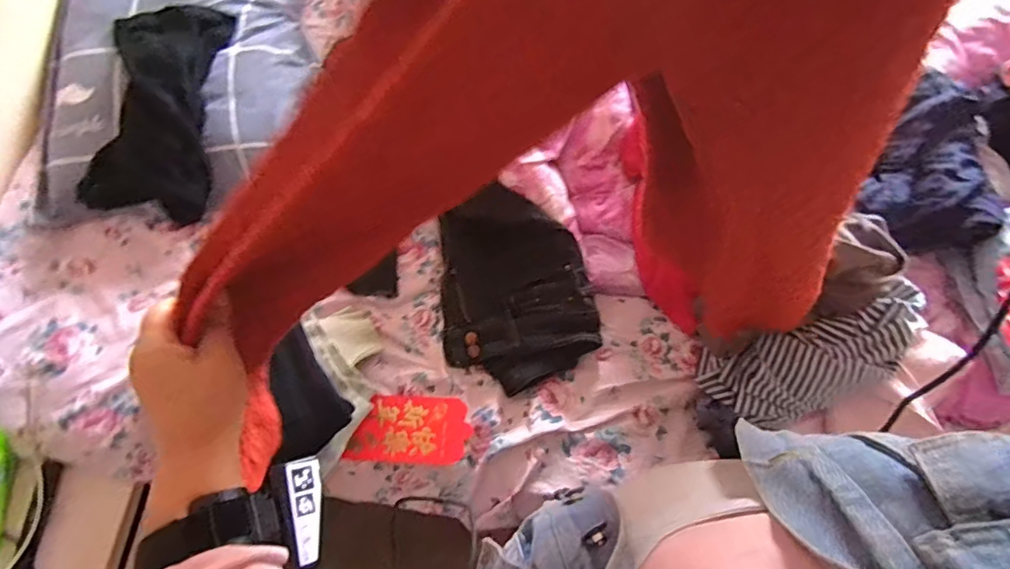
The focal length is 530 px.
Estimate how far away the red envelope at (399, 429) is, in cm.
70.6
